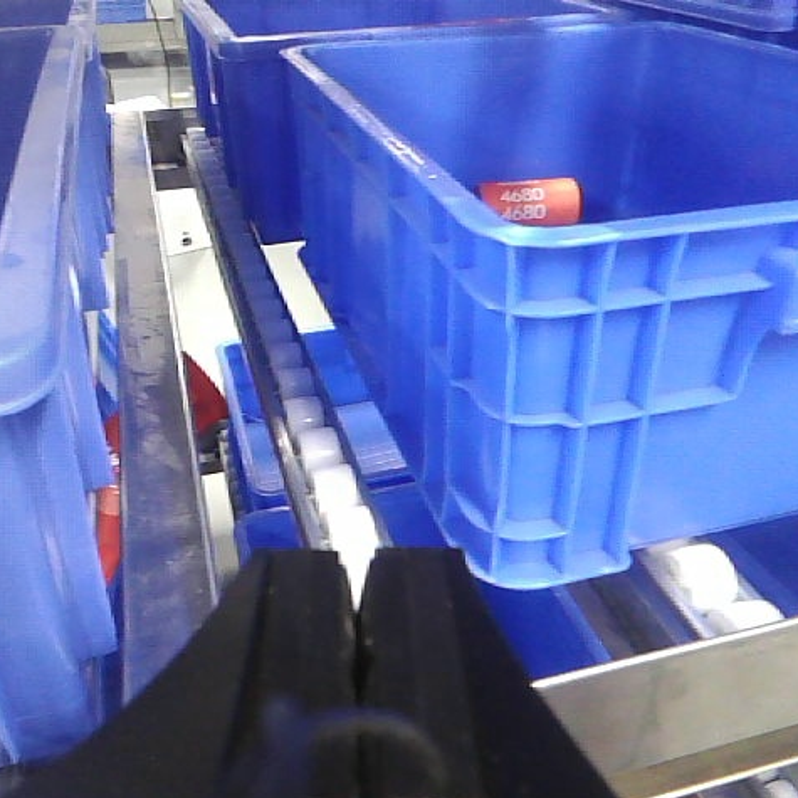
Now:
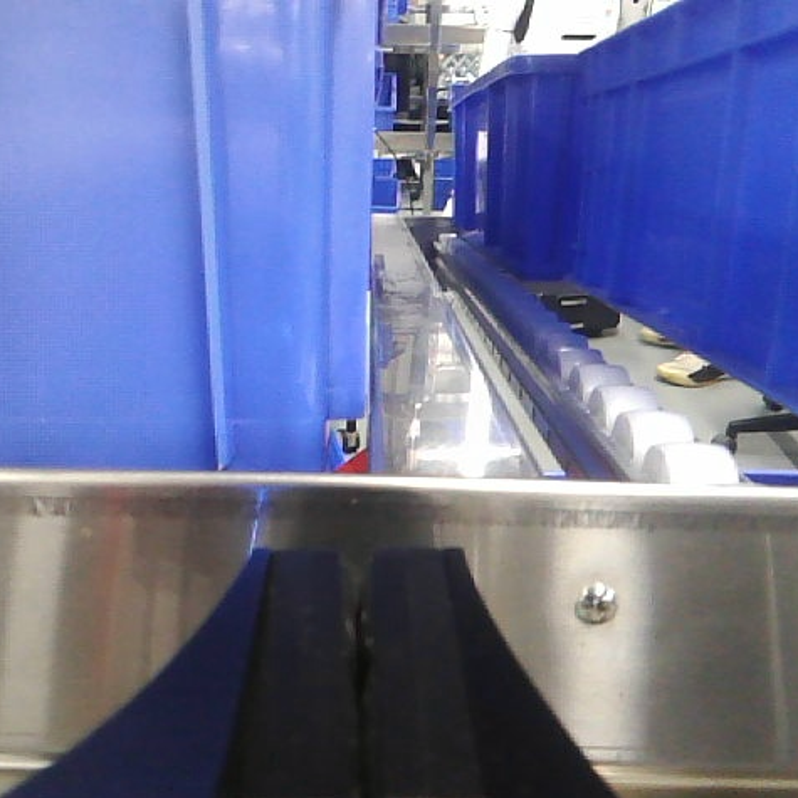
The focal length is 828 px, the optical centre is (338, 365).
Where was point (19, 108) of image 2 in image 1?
out of view
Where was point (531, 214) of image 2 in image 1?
[261, 188]
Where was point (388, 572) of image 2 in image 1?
on the gripper
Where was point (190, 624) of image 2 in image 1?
out of view
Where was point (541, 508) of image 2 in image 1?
hidden
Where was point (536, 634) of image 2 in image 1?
out of view
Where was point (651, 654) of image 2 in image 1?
out of view
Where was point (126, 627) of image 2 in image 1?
out of view
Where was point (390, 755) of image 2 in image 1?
on the gripper
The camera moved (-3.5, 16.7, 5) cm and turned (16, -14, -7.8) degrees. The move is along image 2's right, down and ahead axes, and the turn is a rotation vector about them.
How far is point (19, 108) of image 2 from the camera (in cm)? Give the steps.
In image 1: out of view, so can't triangulate
Depth by eye ≈ 18.9 cm
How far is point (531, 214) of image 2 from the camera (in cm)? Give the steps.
In image 1: (261, 188)
Lens distortion: small
Without the rotation = (261, 188) rotated by (-16, 14, 7.8) degrees = (474, 427)
Disparity in y = 427 - 214 = 213 px
Pixels from centre = 427 - 365 = 62 px
Depth = (focal length * move down - pixels from centre * move ahead) / disparity = (828 * 16.7 - 62 * 5) / 213 = (13827.6 - 310) / 213 = 13517.6 / 213 = 63.5 cm
